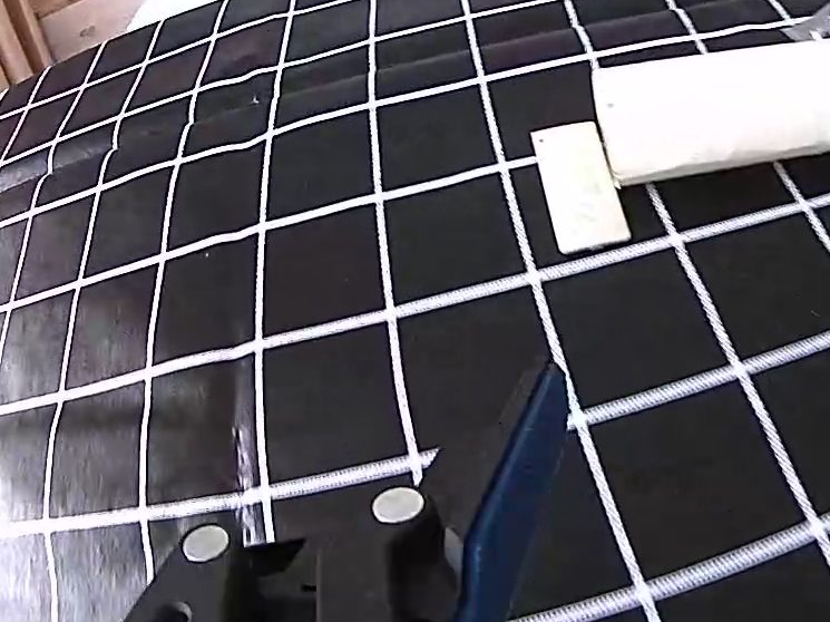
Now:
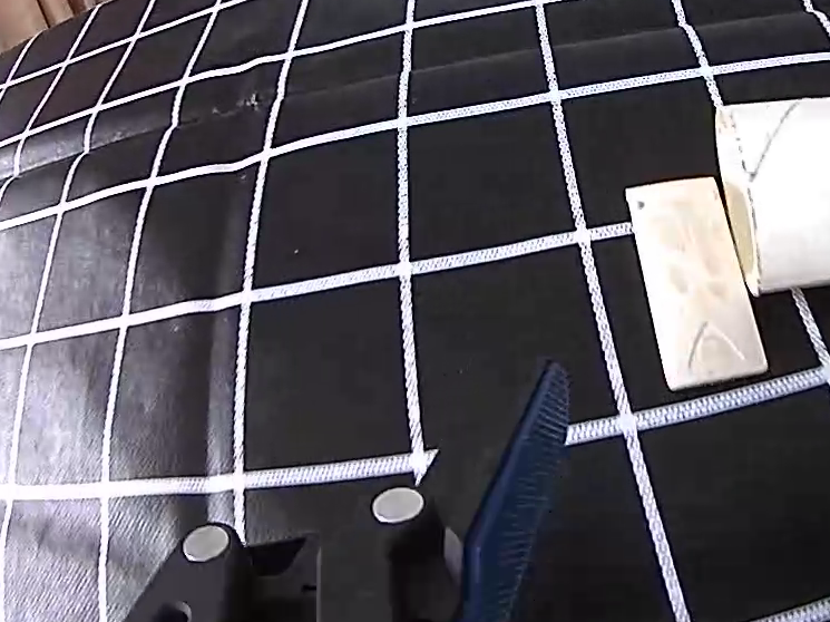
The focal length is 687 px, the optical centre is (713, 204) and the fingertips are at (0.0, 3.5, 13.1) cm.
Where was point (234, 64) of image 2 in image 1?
[236, 75]
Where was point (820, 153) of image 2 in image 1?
[659, 91]
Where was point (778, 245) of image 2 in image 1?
[628, 152]
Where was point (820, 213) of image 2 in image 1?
[660, 131]
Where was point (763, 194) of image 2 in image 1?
[616, 117]
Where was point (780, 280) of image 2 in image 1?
[633, 175]
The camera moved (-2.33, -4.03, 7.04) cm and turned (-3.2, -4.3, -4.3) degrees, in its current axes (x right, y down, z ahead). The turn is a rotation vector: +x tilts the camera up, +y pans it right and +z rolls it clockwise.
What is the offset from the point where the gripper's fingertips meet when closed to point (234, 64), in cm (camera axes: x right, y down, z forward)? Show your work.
In image 1: (236, 75)
Lens distortion: too large to triangulate
Depth ≈ 20.6 cm
Right of the camera ≈ -17.8 cm
Down from the camera ≈ -5.2 cm
From the fingertips = (right, down, depth) - fingertips = (-17.8, -5.2, 20.6) - (0.0, 3.5, 13.1) = (-17.8, -8.7, 7.5) cm
Is that point where the fingertips would close? no
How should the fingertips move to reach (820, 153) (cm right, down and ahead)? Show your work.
In image 1: (659, 91)
Lens distortion: small
Without the rotation = (659, 91) rotated by (3.2, 4.3, 4.3) degrees = (720, 50)
Parallax in y = 50 - 153 = -103 px
Pixels from centre = 50 - 204 = -154 px
Depth = (focal length * move down - pixels from centre * move ahead) / parallax = (687 * (-4.03) - (-154) * 7.04) / (-103) = (-2768.61 - (-1084.16)) / (-103) = -1684.45 / (-103) = 16.4 cm
Right of the camera = (x - centre x) * depth / focal length = (820 - 713) * 16.4 / 687 = 2.6 cm
Down from the camera = (y - centre y) * depth / focal length = (153 - 204) * 16.4 / 687 = -1.2 cm
From the fingertips = (right, down, depth) - fingertips = (2.6, -1.2, 16.4) - (0.0, 3.5, 13.1) = (2.6, -4.7, 3.3) cm
Is that point where the fingertips would close? no
